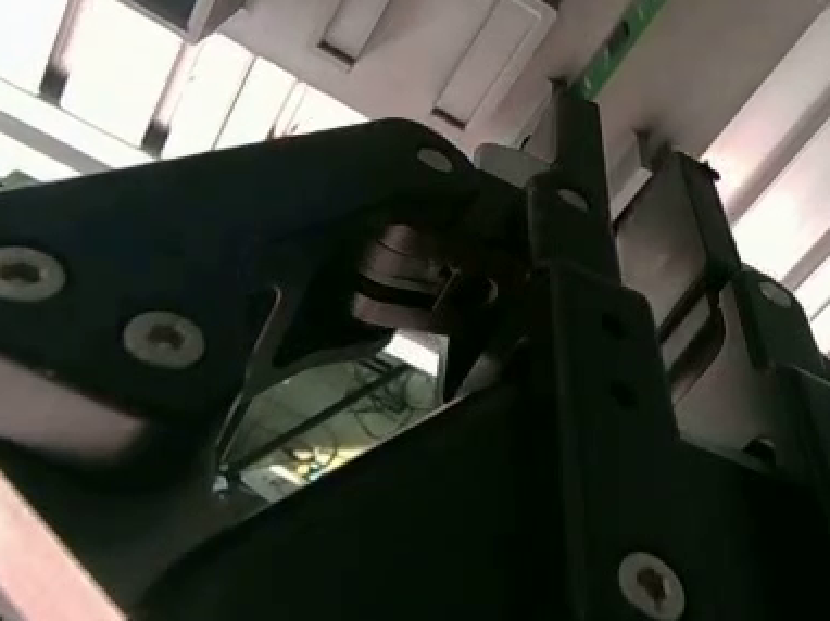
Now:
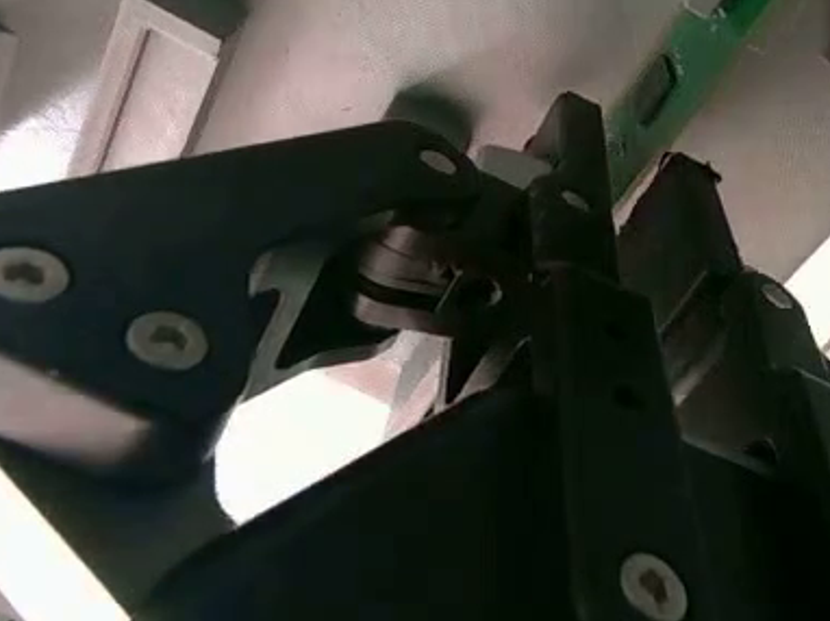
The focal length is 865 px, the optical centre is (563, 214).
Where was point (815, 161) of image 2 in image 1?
[766, 16]
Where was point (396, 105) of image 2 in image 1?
out of view
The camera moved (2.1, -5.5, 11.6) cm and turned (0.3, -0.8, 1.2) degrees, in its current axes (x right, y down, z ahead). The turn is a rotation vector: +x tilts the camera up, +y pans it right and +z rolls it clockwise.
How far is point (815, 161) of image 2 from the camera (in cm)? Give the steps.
Same point in image 1: (766, 16)
Lens distortion: small
Without the rotation = (766, 16) rotated by (-0.3, 0.8, -1.2) degrees = (774, 16)
Disparity in y = 16 − 161 = -145 px
Pixels from centre = 16 − 214 = -198 px
Depth = (focal length × move down − pixels from centre × move ahead) ÷ disparity = (865 × (-5.5) − (-198) × 11.6) ÷ (-145) = (-4757.5 − (-2296.8)) ÷ (-145) = -2460.7 ÷ (-145) = 17.0 cm
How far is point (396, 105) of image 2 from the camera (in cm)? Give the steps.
Same point in image 1: out of view, so can't triangulate
Depth by eye ≈ 16.5 cm
